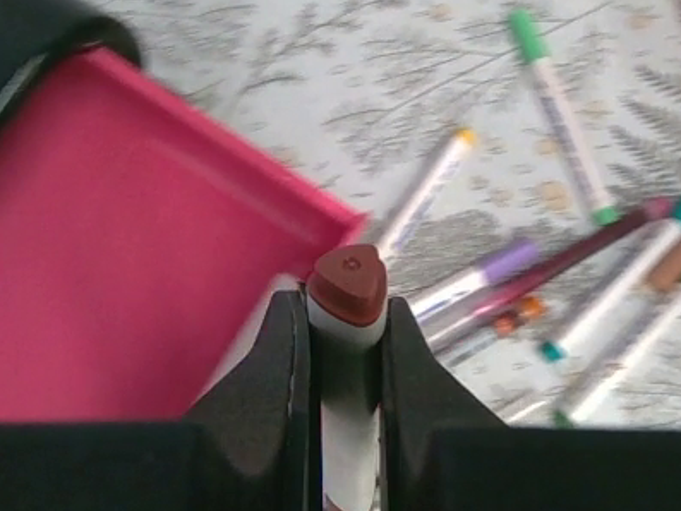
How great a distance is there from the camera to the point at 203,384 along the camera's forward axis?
10.13 inches

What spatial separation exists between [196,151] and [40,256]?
2.50 inches

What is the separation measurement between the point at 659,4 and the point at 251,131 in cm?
23.3

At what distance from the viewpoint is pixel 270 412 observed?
0.283ft

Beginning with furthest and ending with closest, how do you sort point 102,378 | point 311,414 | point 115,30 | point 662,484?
point 102,378 > point 115,30 > point 311,414 > point 662,484

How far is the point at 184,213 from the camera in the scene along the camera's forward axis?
0.26 m

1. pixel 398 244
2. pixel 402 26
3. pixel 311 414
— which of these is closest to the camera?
pixel 311 414

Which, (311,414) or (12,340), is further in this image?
(12,340)

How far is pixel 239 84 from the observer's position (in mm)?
404

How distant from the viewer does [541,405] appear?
1.167 feet

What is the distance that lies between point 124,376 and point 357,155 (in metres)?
0.18

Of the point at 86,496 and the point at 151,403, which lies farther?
the point at 151,403

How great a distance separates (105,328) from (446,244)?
183 millimetres

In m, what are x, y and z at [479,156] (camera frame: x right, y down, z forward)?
(0.073, -0.052, 0.383)

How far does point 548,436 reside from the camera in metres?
0.03

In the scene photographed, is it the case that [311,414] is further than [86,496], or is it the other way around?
[311,414]

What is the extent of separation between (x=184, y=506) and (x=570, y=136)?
367mm

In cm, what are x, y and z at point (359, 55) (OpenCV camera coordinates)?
(1.1, -11.0, 40.0)

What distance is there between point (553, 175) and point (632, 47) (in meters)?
0.09

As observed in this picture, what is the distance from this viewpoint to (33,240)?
253mm

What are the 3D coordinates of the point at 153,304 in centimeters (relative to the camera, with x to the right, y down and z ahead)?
(-6.4, 1.6, 25.7)

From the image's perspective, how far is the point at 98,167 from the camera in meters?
0.26

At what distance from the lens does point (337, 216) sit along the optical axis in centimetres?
23.4
